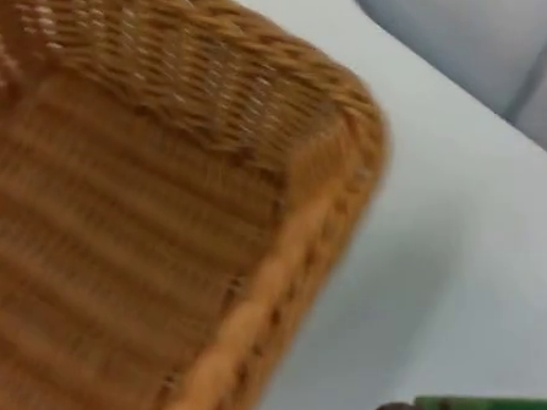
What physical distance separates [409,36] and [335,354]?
7.98 inches

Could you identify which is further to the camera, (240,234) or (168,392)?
(240,234)

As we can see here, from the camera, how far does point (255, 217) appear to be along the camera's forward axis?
0.323 meters

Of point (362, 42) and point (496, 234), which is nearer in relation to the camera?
point (496, 234)

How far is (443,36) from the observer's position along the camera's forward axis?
409 mm

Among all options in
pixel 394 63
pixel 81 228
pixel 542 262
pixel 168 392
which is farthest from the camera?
pixel 394 63

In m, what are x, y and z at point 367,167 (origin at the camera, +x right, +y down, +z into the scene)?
(0.035, -0.014, 0.277)

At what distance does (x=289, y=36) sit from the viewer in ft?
0.978

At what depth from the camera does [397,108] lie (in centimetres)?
36.8

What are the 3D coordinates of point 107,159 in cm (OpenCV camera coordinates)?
(-7.3, -2.0, 33.1)

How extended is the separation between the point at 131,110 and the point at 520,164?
0.185 meters

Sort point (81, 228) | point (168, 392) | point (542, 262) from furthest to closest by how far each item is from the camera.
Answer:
point (542, 262) → point (81, 228) → point (168, 392)

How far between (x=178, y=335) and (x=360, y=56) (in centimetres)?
17.2

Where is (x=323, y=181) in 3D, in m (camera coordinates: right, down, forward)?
(0.020, -0.009, 0.294)

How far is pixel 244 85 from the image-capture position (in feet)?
1.037

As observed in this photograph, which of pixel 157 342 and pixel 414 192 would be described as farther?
pixel 414 192

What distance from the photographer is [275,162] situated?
330 millimetres

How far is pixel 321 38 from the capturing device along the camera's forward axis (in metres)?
0.383

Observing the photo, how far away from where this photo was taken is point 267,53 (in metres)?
0.297

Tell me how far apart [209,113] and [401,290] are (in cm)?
11.5

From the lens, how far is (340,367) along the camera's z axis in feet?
1.012

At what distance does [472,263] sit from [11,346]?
0.198m

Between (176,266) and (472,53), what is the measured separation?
20.3 cm
